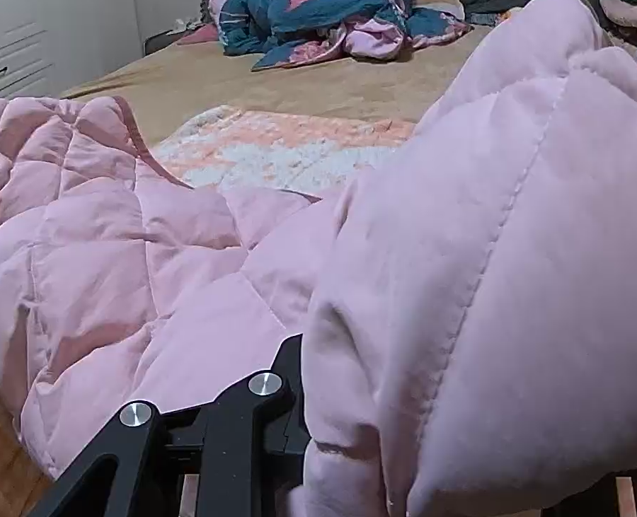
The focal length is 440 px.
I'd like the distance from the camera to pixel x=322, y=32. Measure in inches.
44.5
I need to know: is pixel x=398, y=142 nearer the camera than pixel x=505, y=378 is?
No
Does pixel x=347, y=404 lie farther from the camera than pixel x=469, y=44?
No
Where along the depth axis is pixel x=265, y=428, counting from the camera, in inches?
3.1
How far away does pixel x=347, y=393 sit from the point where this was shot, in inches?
2.7
